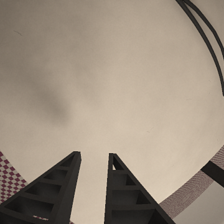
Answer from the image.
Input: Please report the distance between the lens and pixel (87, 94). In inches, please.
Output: 3.5in
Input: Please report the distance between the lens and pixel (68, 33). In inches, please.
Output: 2.8in
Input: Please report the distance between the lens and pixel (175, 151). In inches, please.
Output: 6.2in
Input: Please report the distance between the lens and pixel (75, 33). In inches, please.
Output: 2.9in
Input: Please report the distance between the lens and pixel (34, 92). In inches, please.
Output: 2.9in
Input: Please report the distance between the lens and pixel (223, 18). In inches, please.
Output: 4.9in
